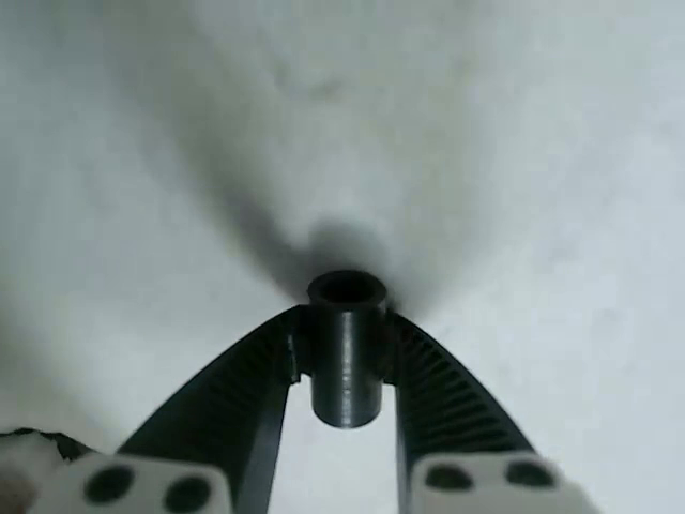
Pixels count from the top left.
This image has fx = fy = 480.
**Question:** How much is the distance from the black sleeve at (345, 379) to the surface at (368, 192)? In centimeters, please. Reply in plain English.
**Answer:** The real-world distance between the black sleeve at (345, 379) and the surface at (368, 192) is approximately 4.6 cm.

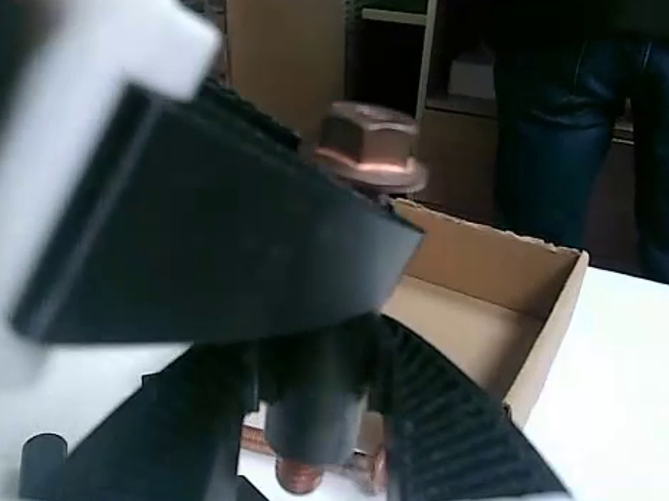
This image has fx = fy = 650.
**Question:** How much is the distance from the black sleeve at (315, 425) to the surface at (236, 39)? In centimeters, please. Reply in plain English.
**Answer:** The real-world distance between the black sleeve at (315, 425) and the surface at (236, 39) is approximately 101.1 cm.

